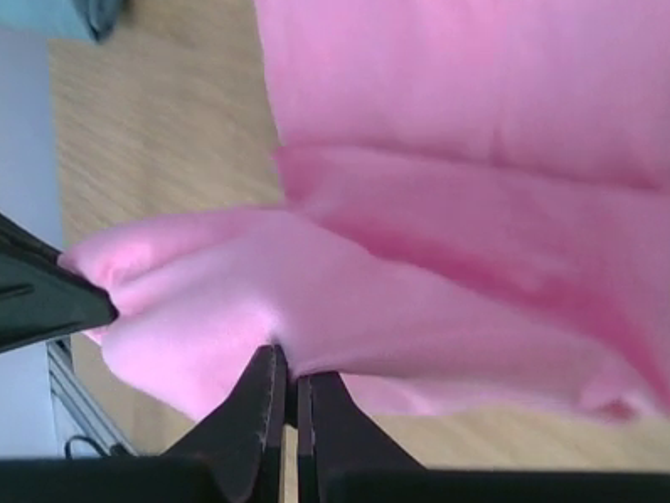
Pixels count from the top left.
Q1. Could you estimate how far the spot at [319, 473] is from the camera? No need to be exact. Reply in plain English.
A1. It's roughly 3in from the lens.

Q2. How far off is the spot at [352, 190] from whoever took this picture? No need to be exact. Reply in plain English.
A2. That's 12in.

Q3. Which is closer to the camera if you compare the spot at [36, 172] and the spot at [403, 78]? Reply in plain English.
A3. The spot at [403, 78] is closer to the camera.

Q4. what is distance of the spot at [53, 352] to the camera
No need to be exact. Reply in plain English.
A4. Estimated at 33in.

Q5. Depth to the spot at [497, 291], please. No need to be exact. Reply in plain English.
A5. It's 10in away.

Q6. If I'm looking through this camera, how far away is the spot at [214, 165]? No need to be exact. Reply in plain English.
A6. Around 17in.

Q7. distance from the spot at [214, 165] to the spot at [352, 190]? No need to be exact. Reply in plain English.
A7. Around 6in.

